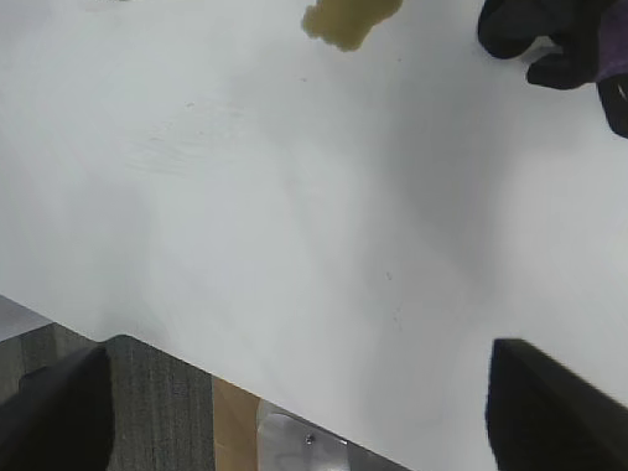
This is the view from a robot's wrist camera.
Q1. what is distance between the surface at (306, 112) and the surface at (366, 6)
A) 3.3 cm
B) 7.3 cm
C) 1.5 cm
A1. B

Q2. What is the depth value of the surface at (122, 203)?
A) 27.9 cm
B) 7.8 cm
C) 52.7 cm
D) 14.8 cm
A2. C

Q3. What's the camera depth reading for the surface at (195, 206)?
A) 47.7 cm
B) 174.2 cm
C) 91.1 cm
A3. A

Q4. Checking: how far is the surface at (330, 109) from my camera right now?
A) 39.2 cm
B) 63.7 cm
A4. A

